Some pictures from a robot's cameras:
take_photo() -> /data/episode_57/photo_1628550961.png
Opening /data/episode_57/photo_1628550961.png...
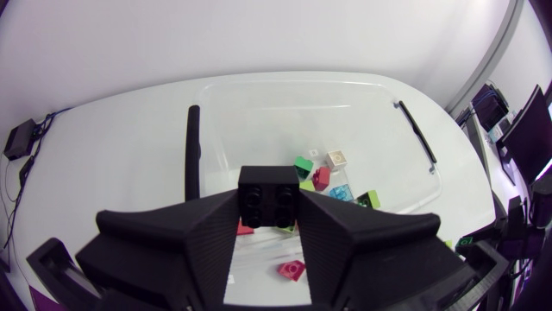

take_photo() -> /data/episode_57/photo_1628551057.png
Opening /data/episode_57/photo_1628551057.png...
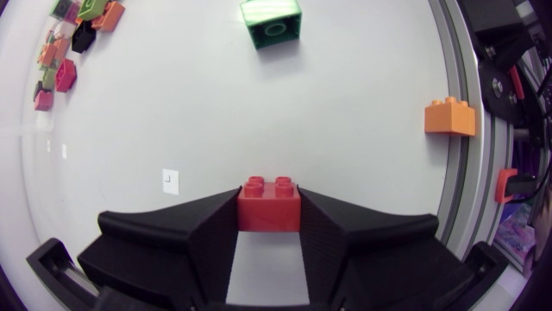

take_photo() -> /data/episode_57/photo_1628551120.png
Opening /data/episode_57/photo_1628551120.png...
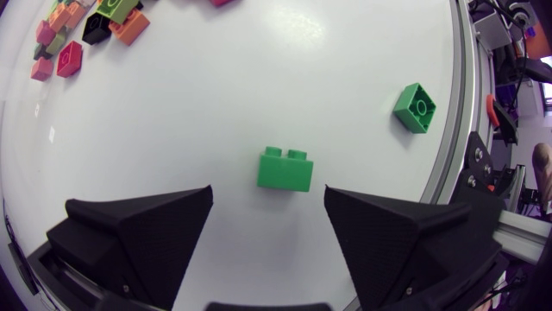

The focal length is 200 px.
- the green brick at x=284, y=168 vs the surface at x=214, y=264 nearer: the green brick at x=284, y=168
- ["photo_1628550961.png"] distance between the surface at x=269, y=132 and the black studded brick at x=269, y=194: 0.194 m
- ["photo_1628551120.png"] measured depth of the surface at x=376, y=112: 0.147 m
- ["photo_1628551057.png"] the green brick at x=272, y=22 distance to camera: 0.100 m
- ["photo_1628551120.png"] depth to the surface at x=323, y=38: 0.145 m
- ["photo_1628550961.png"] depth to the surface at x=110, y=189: 0.284 m
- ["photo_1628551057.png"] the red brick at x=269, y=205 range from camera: 0.091 m
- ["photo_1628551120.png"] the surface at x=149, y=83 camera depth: 0.139 m
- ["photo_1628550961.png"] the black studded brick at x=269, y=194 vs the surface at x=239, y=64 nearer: the black studded brick at x=269, y=194
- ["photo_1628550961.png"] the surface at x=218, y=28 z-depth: 0.388 m
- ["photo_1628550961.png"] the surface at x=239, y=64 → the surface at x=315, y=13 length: 0.242 m
